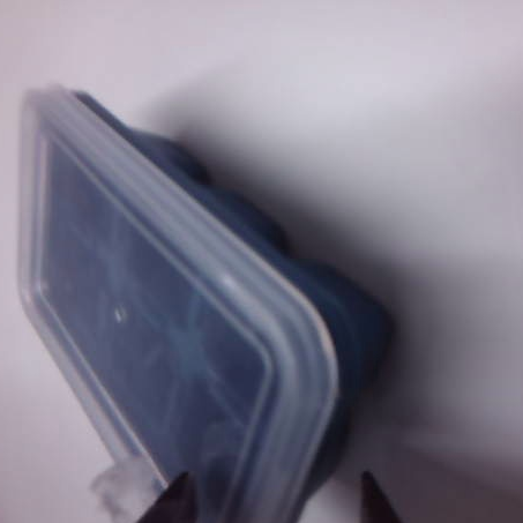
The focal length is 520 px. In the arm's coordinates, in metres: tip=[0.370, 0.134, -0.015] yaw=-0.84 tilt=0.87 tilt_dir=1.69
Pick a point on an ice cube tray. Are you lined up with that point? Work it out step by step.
Ice cube tray: pixel (341, 312)
Going straight down, the gripper lands at: (277, 478)
Error right in the picture ≈ 0.005 m
Error up in the picture ≈ 0.030 m
Picture right, in the arm's axes = (cos(yaw), sin(yaw)) = (cos(-0.84), sin(-0.84)) = (0.667, -0.745)
Picture up, in the arm's axes = (-sin(yaw), cos(yaw)) = (0.745, 0.667)
Move = error right × picture right + error up × picture up = 0.005 × (0.667, -0.745) + 0.030 × (0.745, 0.667) = (0.026, 0.016) m
New position = tip + move = (0.370, 0.134) + (0.026, 0.016) = (0.396, 0.150) m
Distance to move = √(0.026² + 0.016²) = 0.031 m
Lined up (within 0.02 m)? 0.031 ≥ 0.02, so no
